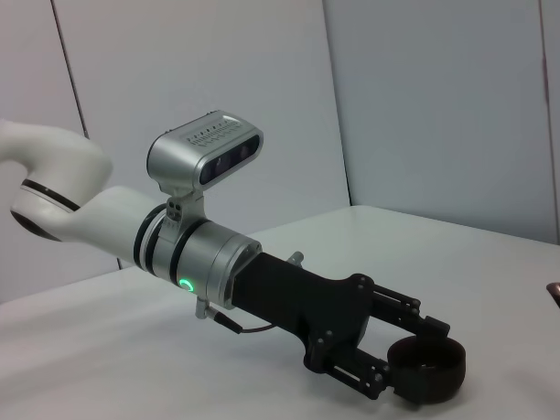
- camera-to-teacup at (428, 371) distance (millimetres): 350
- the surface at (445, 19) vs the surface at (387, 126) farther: surface at (387, 126)
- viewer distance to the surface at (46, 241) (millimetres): 770
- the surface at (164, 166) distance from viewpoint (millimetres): 370
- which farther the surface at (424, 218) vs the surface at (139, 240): surface at (424, 218)
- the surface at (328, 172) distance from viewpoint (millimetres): 945
